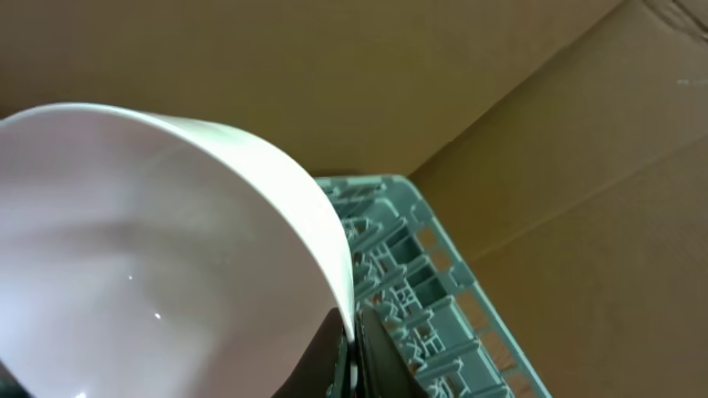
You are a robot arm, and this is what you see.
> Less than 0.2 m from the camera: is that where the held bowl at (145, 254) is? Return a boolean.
true
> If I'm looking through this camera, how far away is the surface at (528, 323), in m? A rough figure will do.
0.60 m
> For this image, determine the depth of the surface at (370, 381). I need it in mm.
59 mm
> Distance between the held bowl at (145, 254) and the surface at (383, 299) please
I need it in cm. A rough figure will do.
34 cm
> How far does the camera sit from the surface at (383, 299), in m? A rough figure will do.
0.44 m
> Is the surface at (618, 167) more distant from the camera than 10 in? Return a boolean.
true
